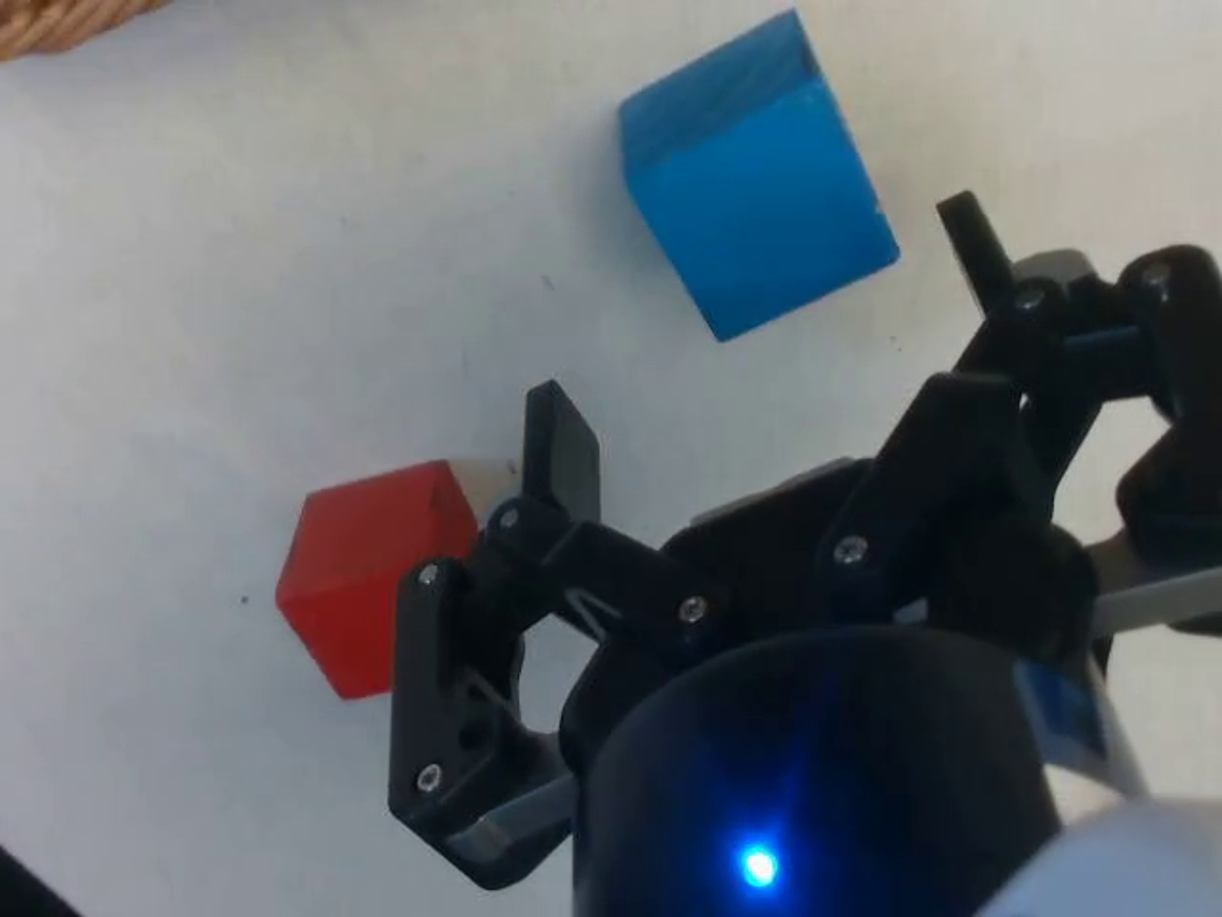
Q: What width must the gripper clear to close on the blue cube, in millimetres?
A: Somewhere near 46 millimeters.
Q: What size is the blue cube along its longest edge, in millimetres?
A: 67 millimeters.
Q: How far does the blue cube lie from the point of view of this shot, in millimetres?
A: It's 254 millimeters away.
